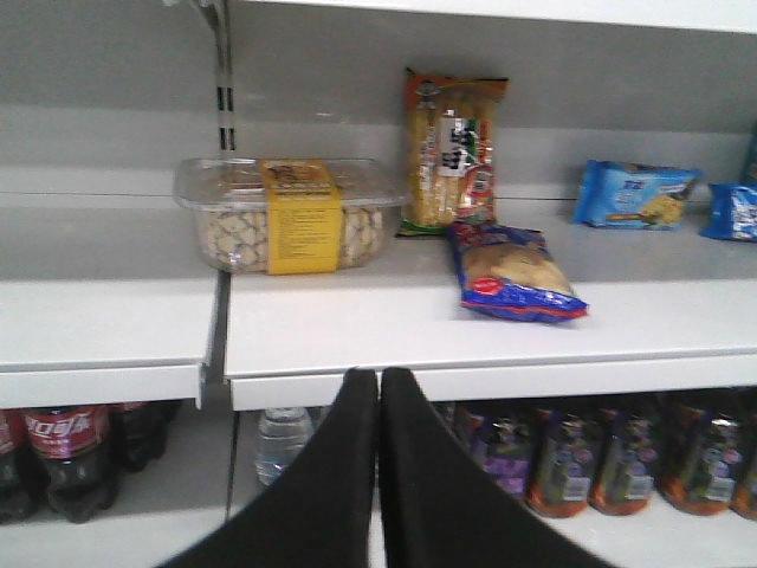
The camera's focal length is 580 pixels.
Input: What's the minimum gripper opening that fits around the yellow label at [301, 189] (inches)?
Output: 2.7 inches.
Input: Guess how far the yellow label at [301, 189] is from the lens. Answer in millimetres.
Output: 564 millimetres.
